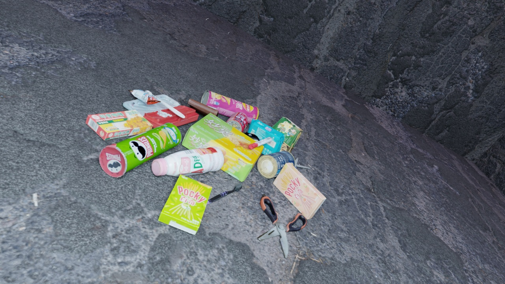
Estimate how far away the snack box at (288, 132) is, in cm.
129.9
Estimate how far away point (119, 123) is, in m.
0.930
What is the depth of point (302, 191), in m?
1.049
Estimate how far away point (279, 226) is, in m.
0.935
